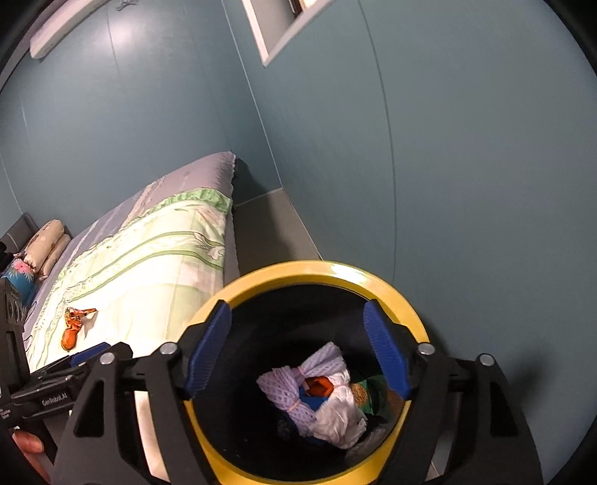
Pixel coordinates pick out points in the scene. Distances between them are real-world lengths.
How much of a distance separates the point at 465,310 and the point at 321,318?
0.630 feet

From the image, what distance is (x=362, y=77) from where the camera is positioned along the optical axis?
209 millimetres

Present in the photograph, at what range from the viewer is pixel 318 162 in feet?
1.823

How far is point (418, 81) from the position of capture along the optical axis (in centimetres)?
13.7

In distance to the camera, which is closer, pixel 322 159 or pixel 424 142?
pixel 424 142

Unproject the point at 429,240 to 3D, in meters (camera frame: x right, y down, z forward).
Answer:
(0.146, -0.002, 0.225)

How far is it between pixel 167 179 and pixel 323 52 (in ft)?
4.555

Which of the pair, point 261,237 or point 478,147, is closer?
point 478,147

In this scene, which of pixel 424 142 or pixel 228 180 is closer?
pixel 424 142

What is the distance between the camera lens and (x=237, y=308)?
284mm

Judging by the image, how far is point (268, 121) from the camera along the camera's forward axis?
1139mm

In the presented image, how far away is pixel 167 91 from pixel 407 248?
67.79 inches

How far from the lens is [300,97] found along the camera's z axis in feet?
1.501

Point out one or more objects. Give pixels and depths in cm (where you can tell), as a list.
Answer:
- purple foam net [284,381]
- crumpled white tissue [340,414]: 26.1 cm
- orange wrapper [75,325]

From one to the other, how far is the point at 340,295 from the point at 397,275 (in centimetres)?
13.0

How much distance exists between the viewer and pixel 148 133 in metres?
1.264

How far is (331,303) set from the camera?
0.284m

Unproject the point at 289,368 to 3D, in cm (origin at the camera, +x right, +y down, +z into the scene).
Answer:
(-1.5, 21.2, 34.6)
